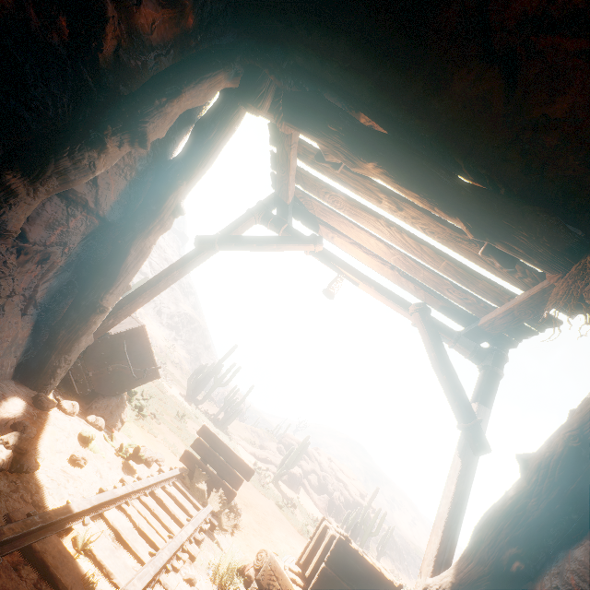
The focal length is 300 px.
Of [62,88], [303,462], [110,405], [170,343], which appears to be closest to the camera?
[62,88]

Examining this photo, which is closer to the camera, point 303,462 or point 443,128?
point 443,128

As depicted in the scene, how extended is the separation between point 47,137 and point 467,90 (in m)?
3.28

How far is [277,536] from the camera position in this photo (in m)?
8.62

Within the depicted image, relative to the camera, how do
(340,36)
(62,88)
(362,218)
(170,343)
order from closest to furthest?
1. (62,88)
2. (340,36)
3. (362,218)
4. (170,343)

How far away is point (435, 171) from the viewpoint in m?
2.74

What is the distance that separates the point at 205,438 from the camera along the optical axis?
5.03 meters

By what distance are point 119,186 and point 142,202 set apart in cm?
34

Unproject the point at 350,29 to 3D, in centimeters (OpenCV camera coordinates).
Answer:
(47, -225, 250)

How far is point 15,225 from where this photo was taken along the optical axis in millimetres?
2236

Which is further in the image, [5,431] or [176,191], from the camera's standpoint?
[176,191]

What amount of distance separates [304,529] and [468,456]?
10794 mm

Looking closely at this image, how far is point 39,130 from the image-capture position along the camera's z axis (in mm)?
2379

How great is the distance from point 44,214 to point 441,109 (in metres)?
3.67

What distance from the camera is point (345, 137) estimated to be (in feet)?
9.92

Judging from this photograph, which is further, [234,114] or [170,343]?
[170,343]

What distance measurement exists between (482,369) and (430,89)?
388 centimetres

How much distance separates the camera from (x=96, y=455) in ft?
11.0

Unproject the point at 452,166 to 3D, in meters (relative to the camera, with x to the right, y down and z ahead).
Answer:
(1.53, -1.25, 2.86)

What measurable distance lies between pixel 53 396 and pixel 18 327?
1.33 m

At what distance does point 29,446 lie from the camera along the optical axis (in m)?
2.32

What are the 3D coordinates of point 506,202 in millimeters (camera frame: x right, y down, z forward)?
(1877, -822, 2617)

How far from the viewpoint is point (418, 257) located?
14.0ft
